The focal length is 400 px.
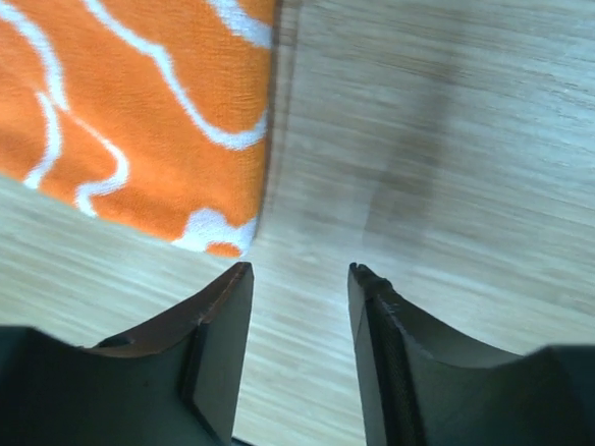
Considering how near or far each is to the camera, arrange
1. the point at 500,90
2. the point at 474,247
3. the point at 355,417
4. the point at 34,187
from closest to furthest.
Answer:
the point at 500,90 → the point at 474,247 → the point at 34,187 → the point at 355,417

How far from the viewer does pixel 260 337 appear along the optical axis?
216 mm

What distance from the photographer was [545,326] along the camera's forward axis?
153 millimetres

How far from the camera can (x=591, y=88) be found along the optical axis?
107mm

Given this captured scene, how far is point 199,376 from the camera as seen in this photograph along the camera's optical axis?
7.3 cm

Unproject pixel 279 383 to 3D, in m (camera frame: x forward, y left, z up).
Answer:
(0.234, 0.010, -0.094)

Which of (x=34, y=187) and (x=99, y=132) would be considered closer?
(x=99, y=132)

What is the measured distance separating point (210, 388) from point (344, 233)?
9.3 centimetres

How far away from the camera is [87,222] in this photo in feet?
0.700

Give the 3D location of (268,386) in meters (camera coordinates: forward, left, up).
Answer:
(0.240, 0.017, -0.099)

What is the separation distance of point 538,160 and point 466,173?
21 millimetres

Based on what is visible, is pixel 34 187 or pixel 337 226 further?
pixel 34 187

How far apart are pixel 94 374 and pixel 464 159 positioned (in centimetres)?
12.1

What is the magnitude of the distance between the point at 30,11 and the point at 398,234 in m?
0.155

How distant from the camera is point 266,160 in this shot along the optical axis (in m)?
0.155

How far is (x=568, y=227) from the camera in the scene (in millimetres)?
130

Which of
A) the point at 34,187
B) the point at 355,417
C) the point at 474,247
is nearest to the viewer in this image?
the point at 474,247

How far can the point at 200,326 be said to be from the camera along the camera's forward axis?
84 millimetres

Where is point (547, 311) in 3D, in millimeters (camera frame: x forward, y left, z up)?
(149, -95, -34)

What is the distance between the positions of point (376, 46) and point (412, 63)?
0.040ft

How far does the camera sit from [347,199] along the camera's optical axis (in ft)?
0.499

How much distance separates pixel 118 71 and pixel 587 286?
0.185m

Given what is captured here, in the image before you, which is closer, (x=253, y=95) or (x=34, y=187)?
(x=253, y=95)
